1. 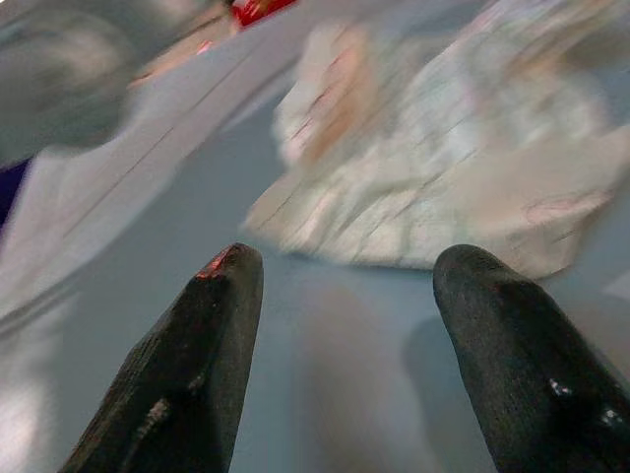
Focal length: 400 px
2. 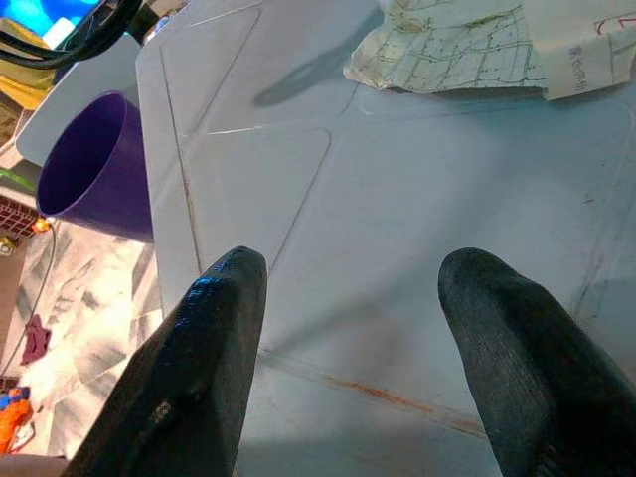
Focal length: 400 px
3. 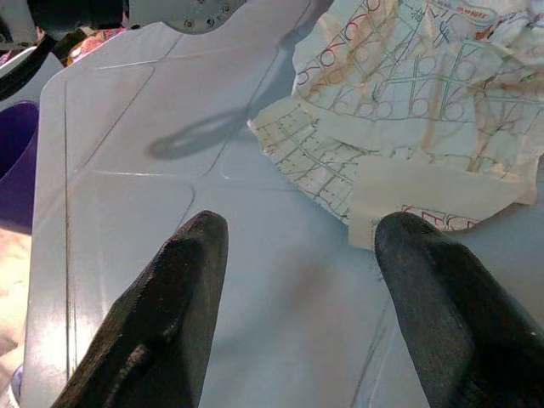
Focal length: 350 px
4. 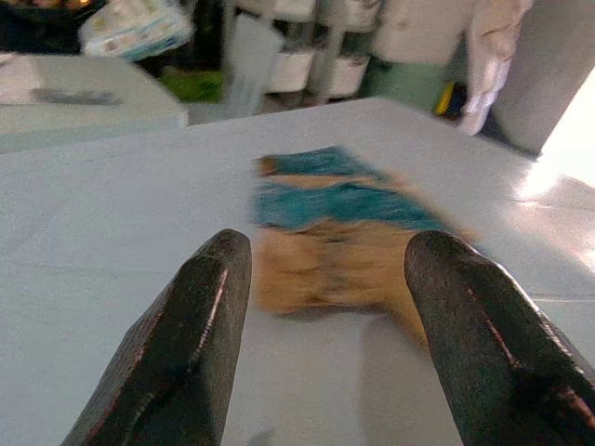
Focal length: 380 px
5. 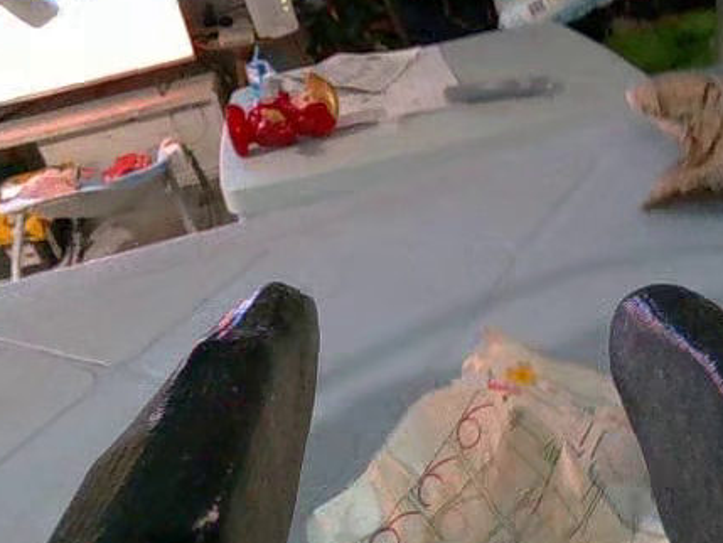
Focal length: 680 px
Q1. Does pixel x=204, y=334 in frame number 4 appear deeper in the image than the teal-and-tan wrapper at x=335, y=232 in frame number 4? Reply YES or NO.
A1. NO.

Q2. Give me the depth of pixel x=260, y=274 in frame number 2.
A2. About 96 mm.

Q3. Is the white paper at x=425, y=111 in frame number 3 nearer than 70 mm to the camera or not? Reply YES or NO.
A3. NO.

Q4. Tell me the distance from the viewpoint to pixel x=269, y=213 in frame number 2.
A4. About 203 mm.

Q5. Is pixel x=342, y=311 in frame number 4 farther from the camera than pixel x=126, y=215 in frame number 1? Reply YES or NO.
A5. NO.

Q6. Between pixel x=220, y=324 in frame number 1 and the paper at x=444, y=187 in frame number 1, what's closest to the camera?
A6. Pixel x=220, y=324 in frame number 1.

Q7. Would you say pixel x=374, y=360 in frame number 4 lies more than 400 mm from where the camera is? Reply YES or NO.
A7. NO.

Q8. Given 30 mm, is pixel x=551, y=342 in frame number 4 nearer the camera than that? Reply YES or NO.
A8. NO.

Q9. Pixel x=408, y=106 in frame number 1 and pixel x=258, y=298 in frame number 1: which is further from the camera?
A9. Pixel x=408, y=106 in frame number 1.

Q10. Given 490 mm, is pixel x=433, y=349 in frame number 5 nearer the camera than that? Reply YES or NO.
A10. YES.

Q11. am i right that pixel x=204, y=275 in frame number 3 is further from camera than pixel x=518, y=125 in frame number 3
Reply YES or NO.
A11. NO.

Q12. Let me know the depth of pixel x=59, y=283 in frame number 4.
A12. About 155 mm.

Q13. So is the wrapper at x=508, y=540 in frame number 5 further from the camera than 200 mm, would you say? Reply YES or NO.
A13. NO.

